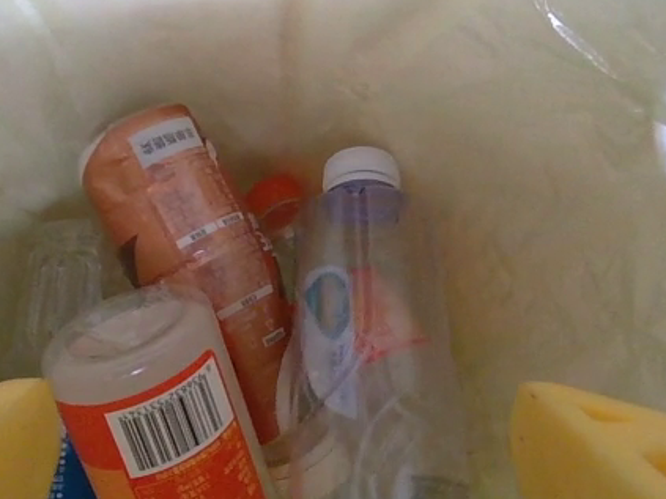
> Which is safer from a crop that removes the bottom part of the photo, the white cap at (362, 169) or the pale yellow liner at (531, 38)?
the pale yellow liner
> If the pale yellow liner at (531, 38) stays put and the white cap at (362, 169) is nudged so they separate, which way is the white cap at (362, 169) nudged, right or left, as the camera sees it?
left
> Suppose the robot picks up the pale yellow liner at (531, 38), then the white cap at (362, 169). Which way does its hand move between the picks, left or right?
left
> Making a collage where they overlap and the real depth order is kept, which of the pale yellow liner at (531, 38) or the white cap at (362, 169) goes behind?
the white cap
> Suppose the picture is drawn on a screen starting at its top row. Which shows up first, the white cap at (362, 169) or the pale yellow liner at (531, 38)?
the pale yellow liner
